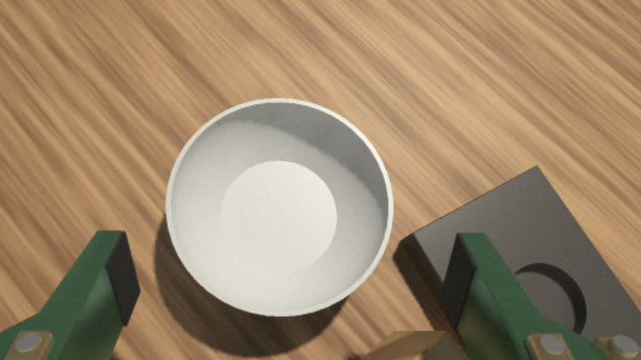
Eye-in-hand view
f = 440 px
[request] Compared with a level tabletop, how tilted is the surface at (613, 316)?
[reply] ~0 deg.
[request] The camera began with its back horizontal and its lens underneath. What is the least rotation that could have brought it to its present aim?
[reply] ~21 deg.
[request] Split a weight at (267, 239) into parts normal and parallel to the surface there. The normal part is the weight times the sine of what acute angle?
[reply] ~90 deg.
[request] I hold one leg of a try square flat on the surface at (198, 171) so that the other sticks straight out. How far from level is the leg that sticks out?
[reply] ~35 deg.
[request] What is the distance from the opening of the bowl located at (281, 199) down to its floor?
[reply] ~2.3 cm.
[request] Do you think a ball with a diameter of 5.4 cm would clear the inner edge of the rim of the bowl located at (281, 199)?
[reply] Yes.
